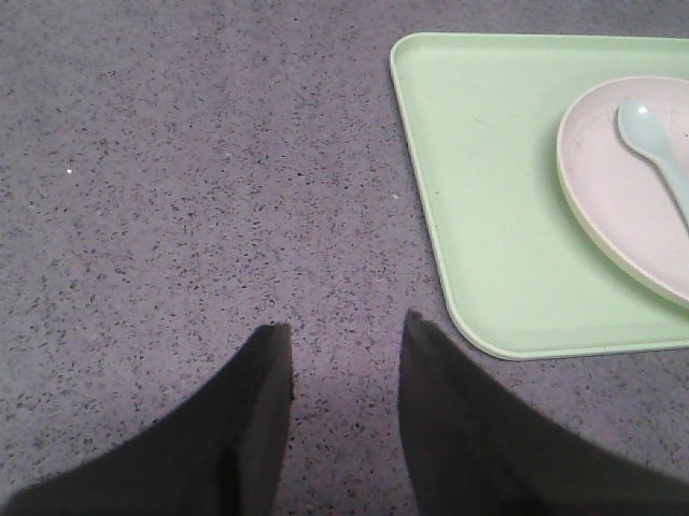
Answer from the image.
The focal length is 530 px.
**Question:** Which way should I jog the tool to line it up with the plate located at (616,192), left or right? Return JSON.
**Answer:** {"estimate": "right"}

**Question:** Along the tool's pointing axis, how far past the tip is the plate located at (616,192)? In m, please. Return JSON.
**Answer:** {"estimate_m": 0.24}

